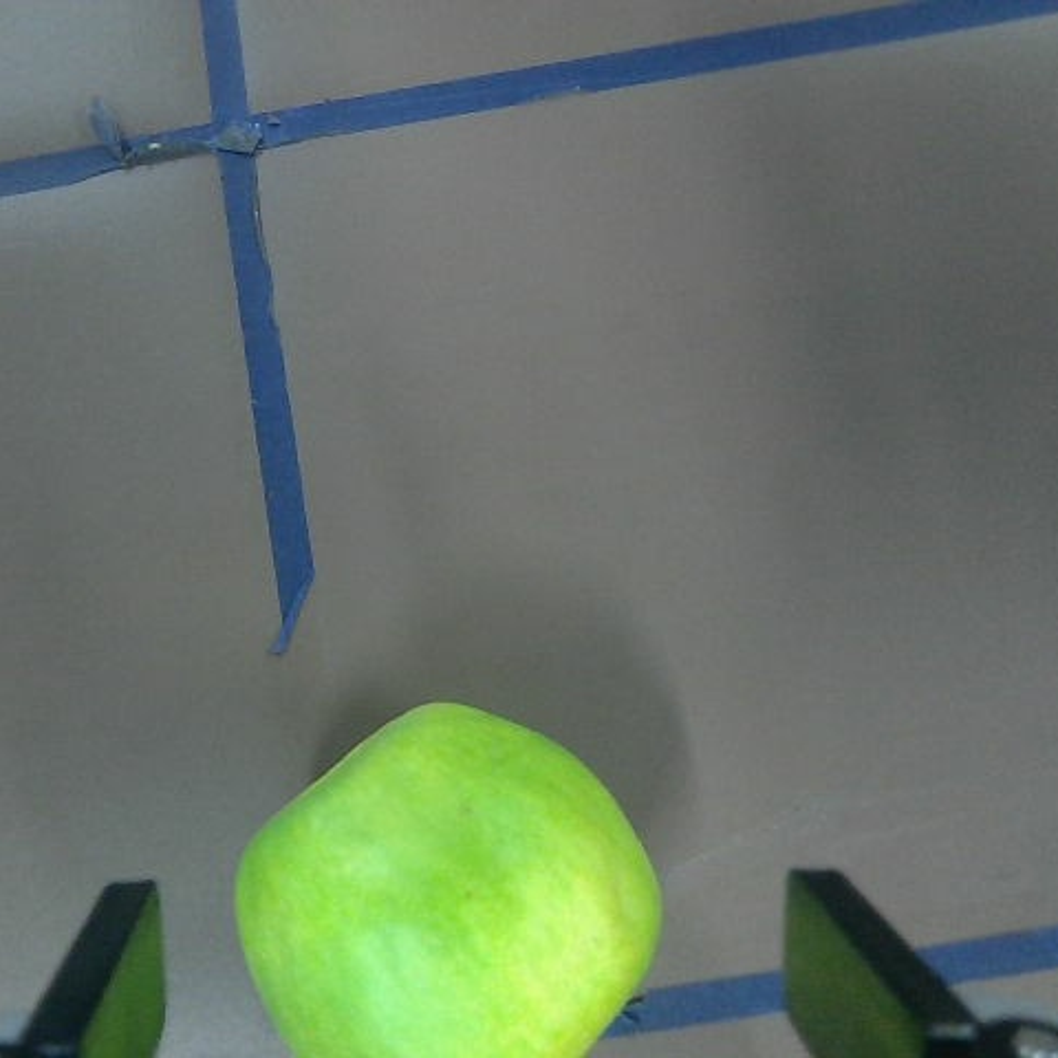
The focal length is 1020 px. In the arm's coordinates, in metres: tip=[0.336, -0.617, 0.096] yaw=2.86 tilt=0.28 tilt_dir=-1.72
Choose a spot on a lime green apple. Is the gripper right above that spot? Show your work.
Lime green apple: at (452, 898)
Where the gripper would land: (462, 861)
Error right in the image ≈ -0.002 m
Error up in the image ≈ -0.007 m
Image right, in the arm's axes = (cos(yaw), sin(yaw)) = (cos(2.86), sin(2.86)) = (-0.961, 0.278)
Image up, in the arm's axes = (-sin(yaw), cos(yaw)) = (-0.278, -0.961)
Move = error right × image right + error up × image up = -0.002 × (-0.961, 0.278) + (-0.007) × (-0.278, -0.961) = (0.004, 0.006) m
Goal = tip + move = (0.336, -0.617) + (0.004, 0.006) = (0.340, -0.611) m
Distance to move = √(0.004² + 0.006²) = 0.007 m
Lined up (within 0.02 m)? 0.007 < 0.02, so yes
